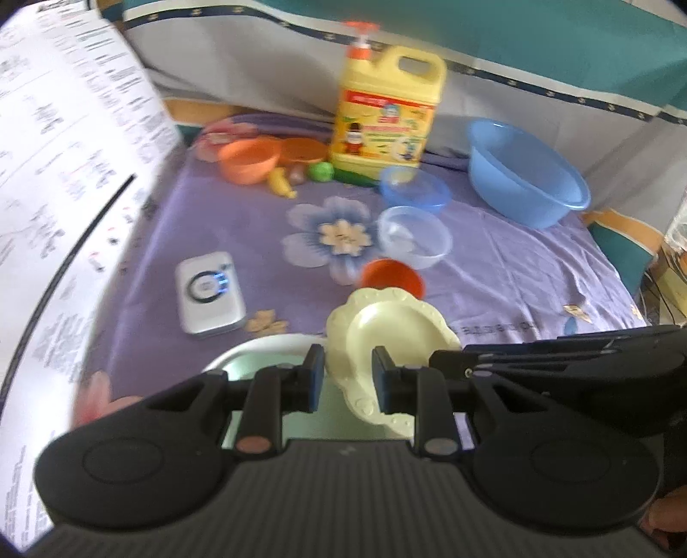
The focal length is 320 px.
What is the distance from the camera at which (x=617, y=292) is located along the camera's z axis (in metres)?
0.44

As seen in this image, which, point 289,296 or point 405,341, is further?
point 289,296

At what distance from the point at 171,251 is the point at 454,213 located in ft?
1.37

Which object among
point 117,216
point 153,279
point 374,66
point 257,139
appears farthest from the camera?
point 257,139

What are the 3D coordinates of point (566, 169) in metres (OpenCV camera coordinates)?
(0.461, -0.221, 0.525)

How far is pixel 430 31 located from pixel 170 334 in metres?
0.62

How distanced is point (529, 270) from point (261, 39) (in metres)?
0.59

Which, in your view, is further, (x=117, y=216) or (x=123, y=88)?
(x=123, y=88)

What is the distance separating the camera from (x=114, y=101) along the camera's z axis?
0.36m

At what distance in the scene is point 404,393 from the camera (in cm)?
10.1

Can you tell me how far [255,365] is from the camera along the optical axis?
258mm

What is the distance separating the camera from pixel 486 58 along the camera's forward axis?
453 mm

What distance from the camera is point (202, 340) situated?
0.28m

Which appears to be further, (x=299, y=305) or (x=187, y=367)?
(x=299, y=305)

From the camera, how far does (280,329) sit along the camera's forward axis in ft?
0.99

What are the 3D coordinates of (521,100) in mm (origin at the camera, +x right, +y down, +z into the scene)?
(361, -361, 513)

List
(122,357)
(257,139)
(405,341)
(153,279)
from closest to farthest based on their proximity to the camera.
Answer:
(405,341), (122,357), (153,279), (257,139)

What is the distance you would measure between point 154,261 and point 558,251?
0.62 meters

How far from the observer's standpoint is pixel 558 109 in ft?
1.65

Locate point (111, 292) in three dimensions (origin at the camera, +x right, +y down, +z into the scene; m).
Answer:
(-0.282, 0.021, 0.308)

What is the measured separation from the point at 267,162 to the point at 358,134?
5.59 inches

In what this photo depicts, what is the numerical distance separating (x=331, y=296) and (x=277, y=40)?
1.498 ft

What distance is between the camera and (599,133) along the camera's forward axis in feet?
1.67
